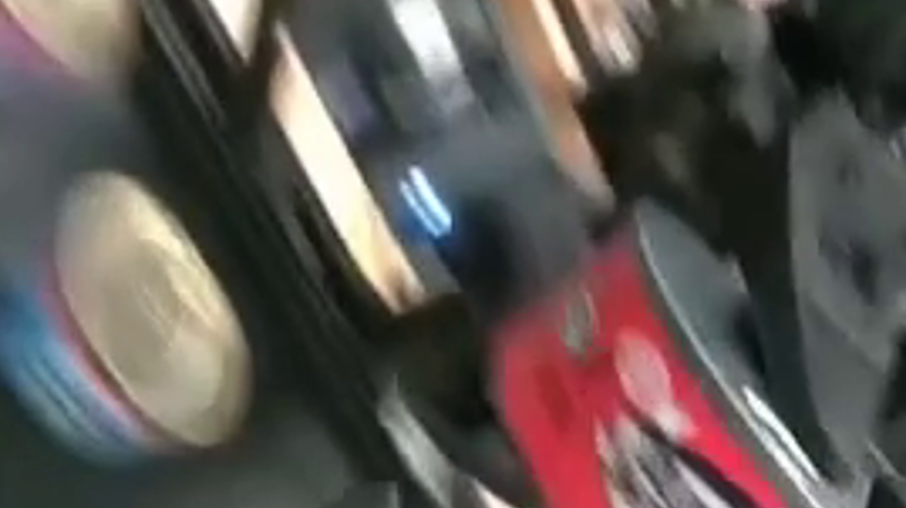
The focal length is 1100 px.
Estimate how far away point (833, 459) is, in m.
0.179
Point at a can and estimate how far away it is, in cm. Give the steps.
Location: (122, 348)
Edge pixels: (37, 239), (211, 445)
Span in pixels = √((211 - 37)² + (445 - 239)²) = 270 px
True span ≈ 9.5 cm
Depth = focal length · true span / span in pixels = 1100 · 9.5 / 270 = 38.7 cm
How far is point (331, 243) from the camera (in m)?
0.592
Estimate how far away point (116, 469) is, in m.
0.418
